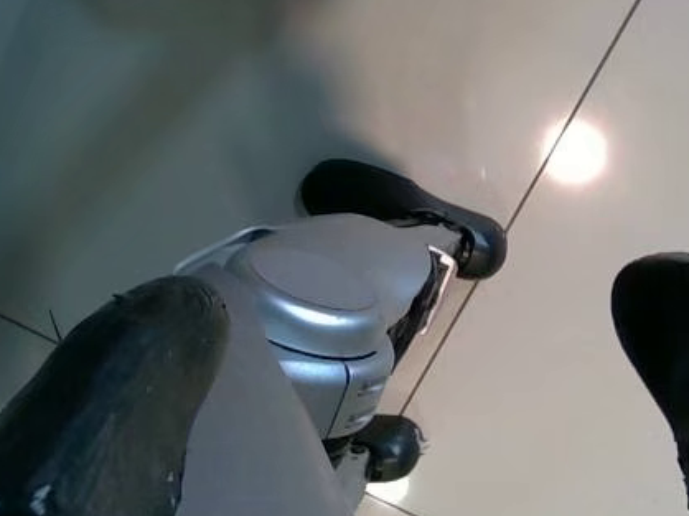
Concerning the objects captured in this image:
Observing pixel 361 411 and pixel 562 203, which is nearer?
pixel 361 411

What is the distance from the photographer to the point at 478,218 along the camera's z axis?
606 mm

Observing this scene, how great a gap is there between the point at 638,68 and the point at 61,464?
59.7 cm

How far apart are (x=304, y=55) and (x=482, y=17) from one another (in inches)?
6.07

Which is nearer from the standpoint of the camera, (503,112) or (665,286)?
(665,286)

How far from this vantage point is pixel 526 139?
57.1 cm

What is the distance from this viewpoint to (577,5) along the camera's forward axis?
53.6cm

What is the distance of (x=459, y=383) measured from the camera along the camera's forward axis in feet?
2.181

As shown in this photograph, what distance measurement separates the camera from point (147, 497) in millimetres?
78

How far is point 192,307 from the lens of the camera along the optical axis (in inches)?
3.55

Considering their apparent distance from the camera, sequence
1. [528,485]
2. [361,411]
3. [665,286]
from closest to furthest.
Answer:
[665,286], [361,411], [528,485]

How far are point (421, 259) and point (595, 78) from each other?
0.900 ft

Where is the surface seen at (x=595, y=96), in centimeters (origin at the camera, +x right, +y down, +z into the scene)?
(22.0, -14.2, 56.9)

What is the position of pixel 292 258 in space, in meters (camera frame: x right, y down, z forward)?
(-0.024, -0.001, 0.306)

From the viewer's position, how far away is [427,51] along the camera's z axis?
1.821 feet

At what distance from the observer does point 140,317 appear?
0.080 m

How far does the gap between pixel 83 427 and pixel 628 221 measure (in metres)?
0.601

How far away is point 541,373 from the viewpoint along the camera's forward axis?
2.119ft

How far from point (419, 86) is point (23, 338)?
512mm

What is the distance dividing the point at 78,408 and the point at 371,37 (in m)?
0.534

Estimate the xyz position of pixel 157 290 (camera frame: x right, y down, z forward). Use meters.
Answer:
(-0.025, 0.004, 0.088)

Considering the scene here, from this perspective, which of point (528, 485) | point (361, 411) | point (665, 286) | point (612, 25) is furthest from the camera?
point (528, 485)

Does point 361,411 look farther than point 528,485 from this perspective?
No
